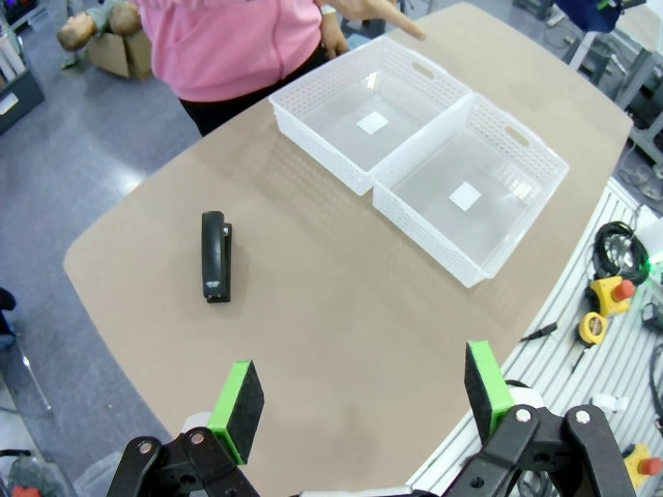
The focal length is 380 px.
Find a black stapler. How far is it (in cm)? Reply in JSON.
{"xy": [218, 232], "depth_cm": 47.9}
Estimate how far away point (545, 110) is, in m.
0.704
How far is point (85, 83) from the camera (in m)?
1.967
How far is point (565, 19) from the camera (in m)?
2.672
